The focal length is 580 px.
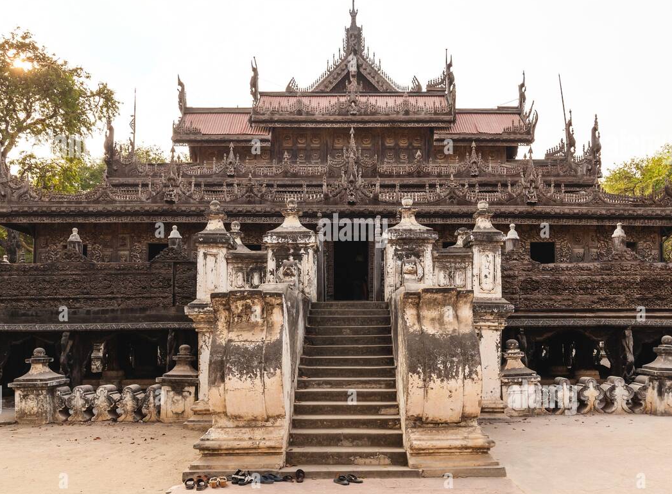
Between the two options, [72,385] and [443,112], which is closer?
[72,385]

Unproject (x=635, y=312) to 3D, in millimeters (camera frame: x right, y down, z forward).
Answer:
(6643, 1449, 12541)

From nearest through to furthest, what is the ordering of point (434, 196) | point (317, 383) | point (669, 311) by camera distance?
point (317, 383)
point (669, 311)
point (434, 196)

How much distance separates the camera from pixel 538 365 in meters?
14.5

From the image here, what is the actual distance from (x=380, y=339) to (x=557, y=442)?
106 inches

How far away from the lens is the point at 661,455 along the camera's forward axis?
6596mm

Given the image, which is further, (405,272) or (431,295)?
(405,272)

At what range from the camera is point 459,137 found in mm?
25365

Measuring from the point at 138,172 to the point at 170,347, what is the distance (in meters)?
12.3

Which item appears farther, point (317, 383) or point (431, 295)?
point (317, 383)

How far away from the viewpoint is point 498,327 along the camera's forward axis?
9.64m

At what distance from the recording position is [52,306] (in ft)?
42.4

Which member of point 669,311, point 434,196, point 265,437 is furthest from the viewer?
point 434,196

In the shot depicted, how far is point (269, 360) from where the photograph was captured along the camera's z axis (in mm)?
5774

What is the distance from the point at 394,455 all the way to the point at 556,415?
5066 mm

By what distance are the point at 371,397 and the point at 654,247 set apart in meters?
15.6

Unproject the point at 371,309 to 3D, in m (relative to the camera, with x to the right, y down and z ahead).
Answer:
(0.55, 0.97, 8.93)

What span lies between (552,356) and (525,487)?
10.8 meters

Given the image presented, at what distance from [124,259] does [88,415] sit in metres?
9.36

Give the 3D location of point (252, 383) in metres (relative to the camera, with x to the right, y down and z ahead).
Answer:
(-0.83, 1.37, 5.75)

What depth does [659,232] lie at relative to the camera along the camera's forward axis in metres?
18.6

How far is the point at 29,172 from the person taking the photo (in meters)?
26.8

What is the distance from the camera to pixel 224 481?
531 centimetres
